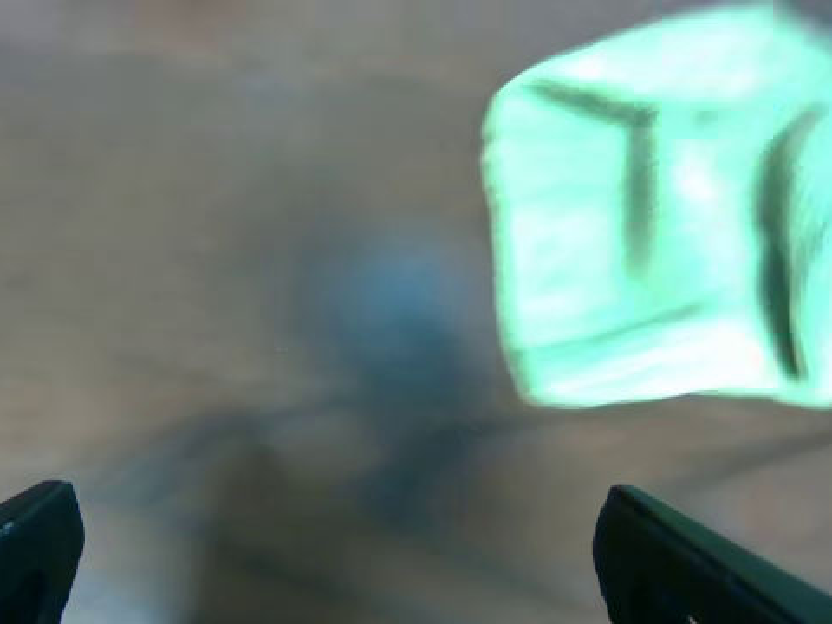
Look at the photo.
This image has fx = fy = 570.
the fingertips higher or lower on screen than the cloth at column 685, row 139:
Lower.
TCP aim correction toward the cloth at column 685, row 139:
Right 18.8 centimeters and up 2.5 centimeters.
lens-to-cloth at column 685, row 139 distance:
29.7 centimeters.
